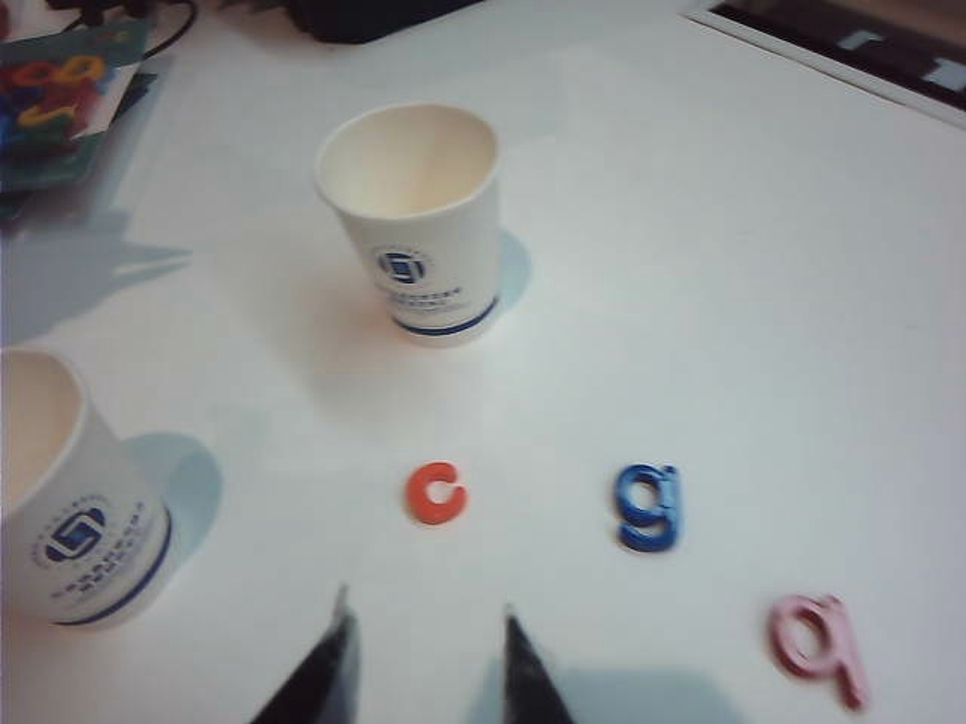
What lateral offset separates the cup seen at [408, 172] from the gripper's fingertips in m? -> left 0.032 meters
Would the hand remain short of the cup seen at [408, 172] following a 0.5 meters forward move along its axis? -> no
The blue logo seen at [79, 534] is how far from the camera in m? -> ~0.206 meters
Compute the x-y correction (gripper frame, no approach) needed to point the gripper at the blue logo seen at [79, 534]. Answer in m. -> left 0.116 meters and down 0.071 meters
